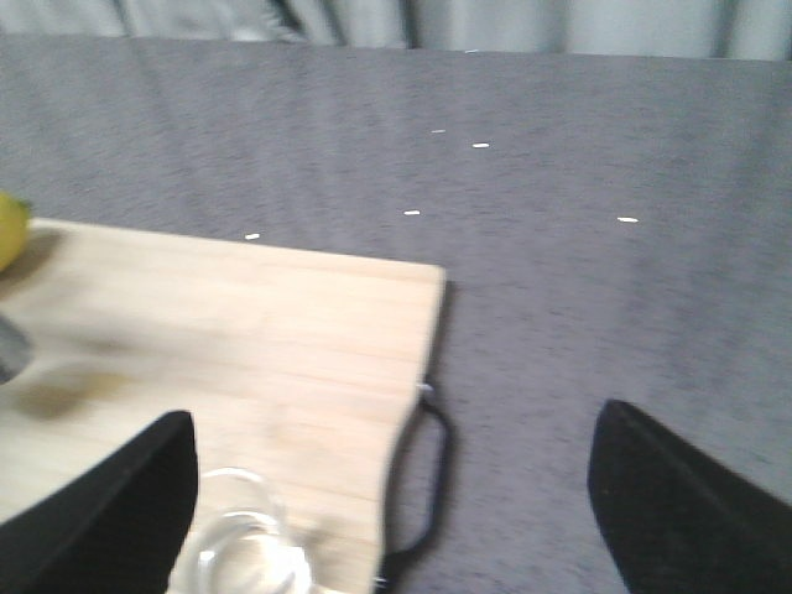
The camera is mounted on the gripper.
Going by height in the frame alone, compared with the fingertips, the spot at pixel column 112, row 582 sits lower.
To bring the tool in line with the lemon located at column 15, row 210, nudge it left.
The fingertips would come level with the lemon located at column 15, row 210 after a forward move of 28.6 centimeters.
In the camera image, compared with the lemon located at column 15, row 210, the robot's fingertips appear lower.
